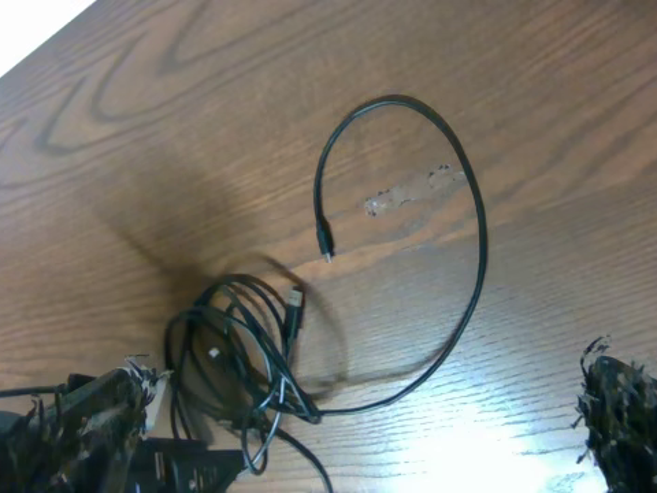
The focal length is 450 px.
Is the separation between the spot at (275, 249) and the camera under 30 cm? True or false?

False

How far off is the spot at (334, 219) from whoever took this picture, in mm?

Close to 365 mm.

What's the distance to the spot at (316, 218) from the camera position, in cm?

About 36.8 cm from the camera.

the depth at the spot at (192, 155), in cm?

The camera is 42.3 cm from the spot at (192, 155).

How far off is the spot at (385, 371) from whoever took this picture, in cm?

Its depth is about 35.5 cm.

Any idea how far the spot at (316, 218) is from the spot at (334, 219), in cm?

Roughly 1.5 cm.

